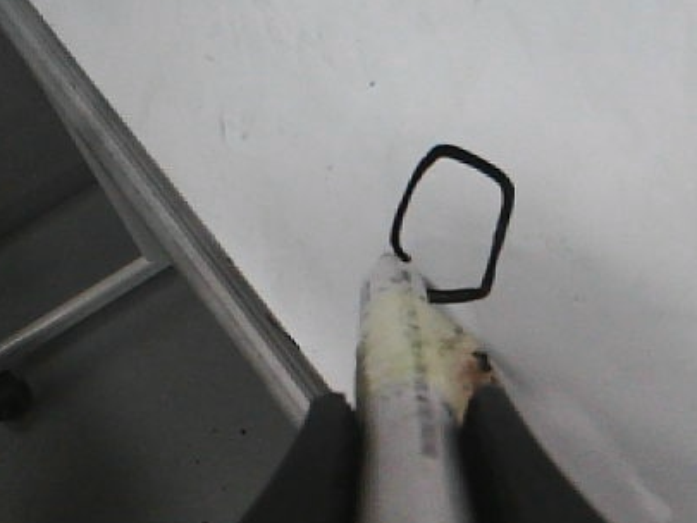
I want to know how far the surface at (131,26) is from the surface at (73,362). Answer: roughly 102.2 centimeters
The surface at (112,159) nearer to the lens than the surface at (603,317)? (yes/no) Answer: no
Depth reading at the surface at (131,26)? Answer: roughly 27.2 centimeters
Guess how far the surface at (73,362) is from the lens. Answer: roughly 122.1 centimeters
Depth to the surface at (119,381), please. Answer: roughly 120.3 centimeters
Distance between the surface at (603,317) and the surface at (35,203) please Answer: roughly 120.1 centimeters
